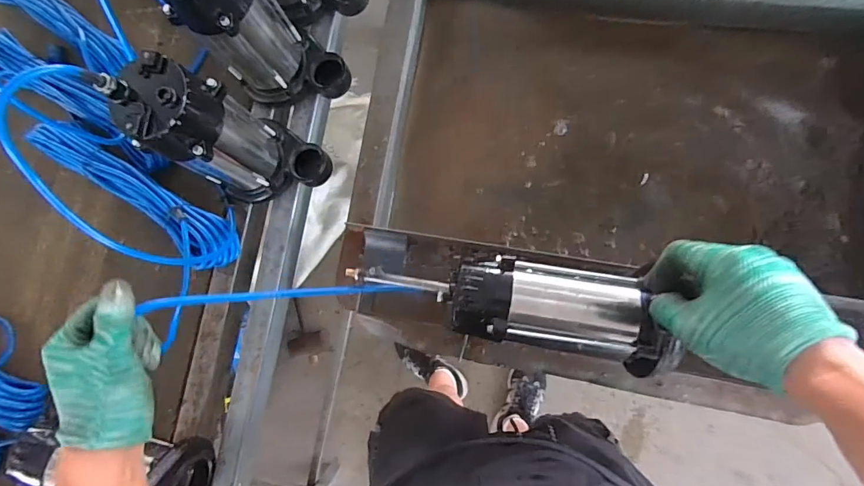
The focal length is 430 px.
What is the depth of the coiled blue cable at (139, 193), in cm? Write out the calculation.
Edge pixels: (50, 122), (234, 261)
Real size ≈ 33.6 cm
Apparent size = √((234 − 50)² + (261 − 122)²) = 231 px
Distance from the camera = focal length × real size ÷ apparent size = 430 × 33.6 ÷ 231 = 62.5 cm
